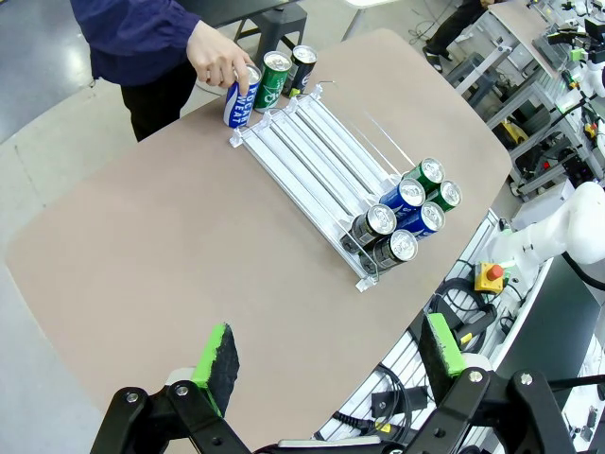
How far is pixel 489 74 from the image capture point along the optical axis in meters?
1.960

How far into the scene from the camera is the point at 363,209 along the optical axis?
667 mm

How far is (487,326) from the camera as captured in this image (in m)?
0.803

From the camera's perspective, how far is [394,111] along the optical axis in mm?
804

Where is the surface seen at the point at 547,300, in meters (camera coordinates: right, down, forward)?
(0.789, 0.221, 0.885)

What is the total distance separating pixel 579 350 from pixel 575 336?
0.202 feet

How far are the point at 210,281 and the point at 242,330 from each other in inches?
3.77

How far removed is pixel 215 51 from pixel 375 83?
46.1 cm

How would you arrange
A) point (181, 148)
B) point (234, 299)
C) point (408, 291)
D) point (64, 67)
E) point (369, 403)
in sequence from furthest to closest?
1. point (64, 67)
2. point (369, 403)
3. point (408, 291)
4. point (181, 148)
5. point (234, 299)

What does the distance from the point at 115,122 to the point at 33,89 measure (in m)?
0.647

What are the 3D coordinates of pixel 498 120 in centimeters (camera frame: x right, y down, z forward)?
(123.7, -69.6, 183.2)

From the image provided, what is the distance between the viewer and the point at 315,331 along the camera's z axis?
0.571m

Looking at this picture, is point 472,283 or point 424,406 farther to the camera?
point 472,283

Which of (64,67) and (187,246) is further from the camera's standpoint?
(64,67)

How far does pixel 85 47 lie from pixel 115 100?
21.24 inches

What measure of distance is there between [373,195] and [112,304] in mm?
530

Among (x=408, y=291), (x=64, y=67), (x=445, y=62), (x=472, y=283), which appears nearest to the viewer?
(x=408, y=291)

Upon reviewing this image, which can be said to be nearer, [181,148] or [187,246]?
[187,246]

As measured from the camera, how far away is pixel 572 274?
963mm

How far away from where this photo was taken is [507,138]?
2156 millimetres

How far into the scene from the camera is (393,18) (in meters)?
2.526

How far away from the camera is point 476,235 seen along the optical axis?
0.954m

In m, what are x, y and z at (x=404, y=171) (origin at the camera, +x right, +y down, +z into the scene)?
(0.231, -0.135, 0.743)
